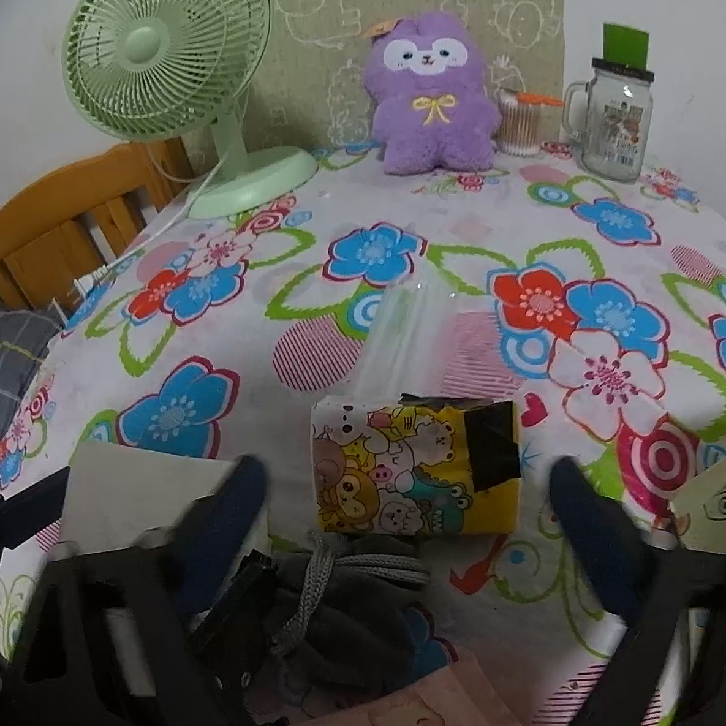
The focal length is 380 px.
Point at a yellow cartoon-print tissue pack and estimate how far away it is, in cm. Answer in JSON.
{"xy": [416, 470], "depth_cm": 12.5}
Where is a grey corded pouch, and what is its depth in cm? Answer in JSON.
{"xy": [348, 579], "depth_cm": 10.5}
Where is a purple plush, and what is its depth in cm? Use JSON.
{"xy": [431, 115], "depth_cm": 32.3}
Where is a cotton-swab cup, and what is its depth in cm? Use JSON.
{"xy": [521, 120], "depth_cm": 36.3}
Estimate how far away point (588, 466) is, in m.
0.151
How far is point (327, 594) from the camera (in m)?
0.101
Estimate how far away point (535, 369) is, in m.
0.189
